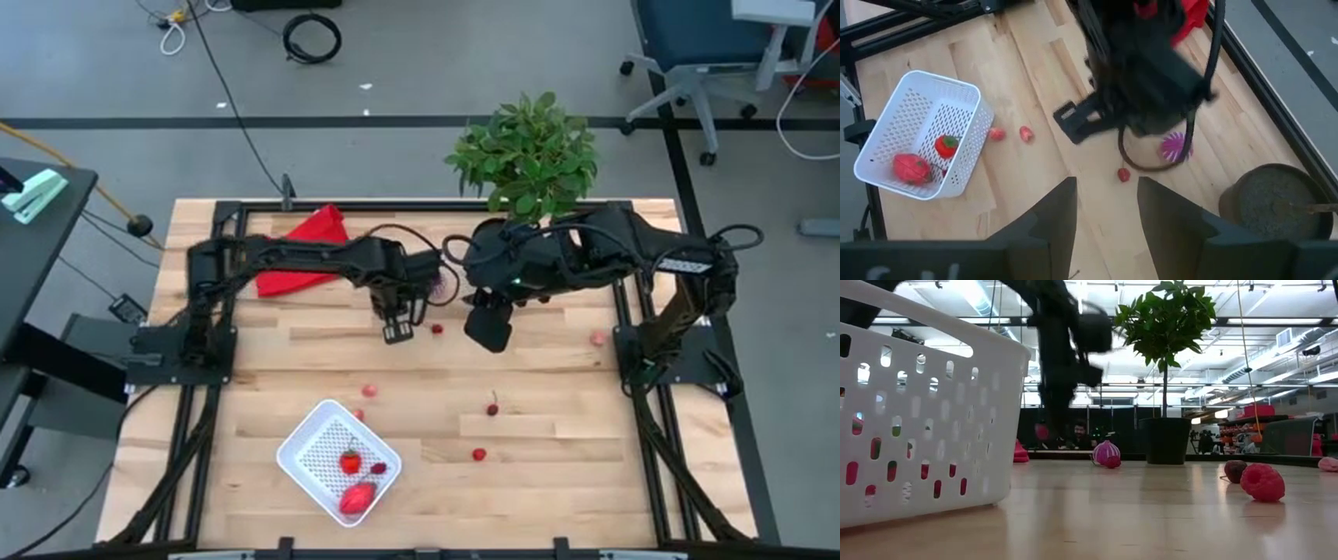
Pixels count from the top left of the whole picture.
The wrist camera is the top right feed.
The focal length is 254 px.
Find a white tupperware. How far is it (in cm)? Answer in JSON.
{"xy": [928, 88], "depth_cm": 46.3}
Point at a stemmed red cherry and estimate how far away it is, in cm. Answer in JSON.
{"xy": [1124, 175], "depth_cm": 44.1}
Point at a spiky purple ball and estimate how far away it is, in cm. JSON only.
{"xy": [1174, 144], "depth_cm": 42.2}
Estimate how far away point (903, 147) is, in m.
0.455
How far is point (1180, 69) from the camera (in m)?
0.195
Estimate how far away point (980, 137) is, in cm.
44.9
